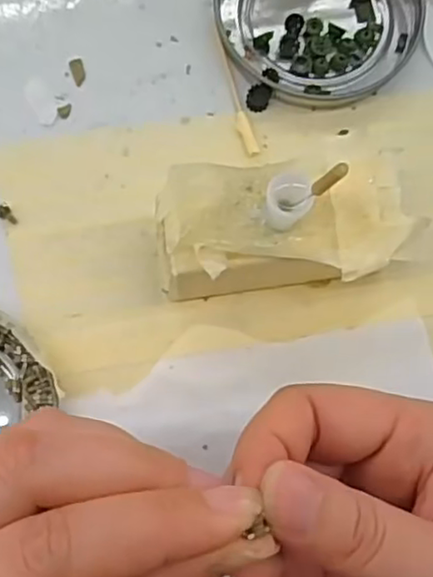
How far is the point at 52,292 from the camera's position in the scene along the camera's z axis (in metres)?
0.241

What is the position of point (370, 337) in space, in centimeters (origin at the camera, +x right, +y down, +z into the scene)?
(5.6, 1.9, 24.1)

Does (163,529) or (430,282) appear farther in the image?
(430,282)

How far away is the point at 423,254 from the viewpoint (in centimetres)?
25.0

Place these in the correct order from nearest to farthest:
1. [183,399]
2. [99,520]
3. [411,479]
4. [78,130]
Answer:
[99,520] → [411,479] → [183,399] → [78,130]

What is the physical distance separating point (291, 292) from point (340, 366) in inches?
1.29

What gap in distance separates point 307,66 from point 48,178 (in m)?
0.110

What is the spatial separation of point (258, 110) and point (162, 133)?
1.49 inches

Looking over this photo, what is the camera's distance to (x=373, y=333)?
241 mm

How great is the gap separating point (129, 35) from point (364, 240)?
130 mm

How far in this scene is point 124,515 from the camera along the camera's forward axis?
126mm

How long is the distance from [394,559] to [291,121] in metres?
0.175

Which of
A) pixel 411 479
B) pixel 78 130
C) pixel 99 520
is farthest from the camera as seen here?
pixel 78 130

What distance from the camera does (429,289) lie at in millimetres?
248

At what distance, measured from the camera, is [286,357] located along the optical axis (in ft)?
0.776

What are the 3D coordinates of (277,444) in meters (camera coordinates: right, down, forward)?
(0.015, 0.038, 0.158)

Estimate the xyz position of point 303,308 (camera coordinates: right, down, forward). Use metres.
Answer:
(0.032, 0.008, 0.243)

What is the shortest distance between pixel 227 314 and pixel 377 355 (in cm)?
5.7

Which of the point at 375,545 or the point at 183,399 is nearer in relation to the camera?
the point at 375,545

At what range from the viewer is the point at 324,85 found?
268mm

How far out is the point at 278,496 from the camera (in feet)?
0.453

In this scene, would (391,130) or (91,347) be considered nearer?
(91,347)

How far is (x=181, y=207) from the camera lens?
21.4 centimetres
